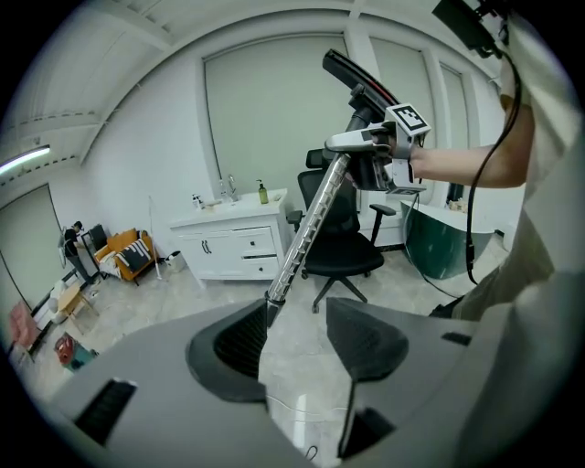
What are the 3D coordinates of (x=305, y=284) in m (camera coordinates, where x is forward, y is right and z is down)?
(1.230, 0.103, 0.484)

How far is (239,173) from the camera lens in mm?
1375

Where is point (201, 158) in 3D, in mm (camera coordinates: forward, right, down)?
(1134, -934, -746)

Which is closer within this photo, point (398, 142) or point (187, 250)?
point (398, 142)

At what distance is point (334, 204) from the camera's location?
3.672ft

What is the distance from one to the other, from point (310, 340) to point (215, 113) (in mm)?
2235

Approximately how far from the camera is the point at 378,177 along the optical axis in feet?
0.756

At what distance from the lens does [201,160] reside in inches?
44.91

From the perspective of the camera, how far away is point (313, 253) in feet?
3.022

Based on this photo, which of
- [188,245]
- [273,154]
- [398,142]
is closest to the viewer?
[398,142]

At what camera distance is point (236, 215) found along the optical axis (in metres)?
0.856

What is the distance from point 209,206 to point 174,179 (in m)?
0.635

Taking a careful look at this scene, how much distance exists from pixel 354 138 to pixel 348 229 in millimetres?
1021

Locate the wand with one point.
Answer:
(305, 234)

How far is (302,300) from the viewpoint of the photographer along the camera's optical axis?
1082 millimetres

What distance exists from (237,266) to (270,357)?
716mm

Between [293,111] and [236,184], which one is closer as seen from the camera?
[293,111]

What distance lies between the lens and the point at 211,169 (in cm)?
124.4
